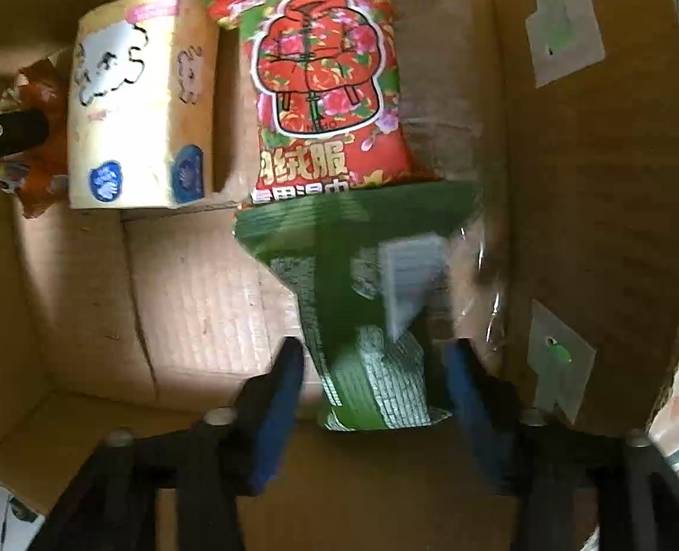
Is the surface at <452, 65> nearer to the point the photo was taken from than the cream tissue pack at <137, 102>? no
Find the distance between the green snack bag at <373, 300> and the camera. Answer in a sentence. That's 4.3 inches.
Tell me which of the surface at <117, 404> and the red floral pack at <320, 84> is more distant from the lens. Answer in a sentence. My answer is the surface at <117, 404>.
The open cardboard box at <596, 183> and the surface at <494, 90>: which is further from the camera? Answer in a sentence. The surface at <494, 90> is farther.
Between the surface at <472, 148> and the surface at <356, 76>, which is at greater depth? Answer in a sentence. It would be the surface at <472, 148>.
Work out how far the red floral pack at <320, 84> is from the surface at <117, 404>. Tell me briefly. Roughly 9.3 inches in a straight line.
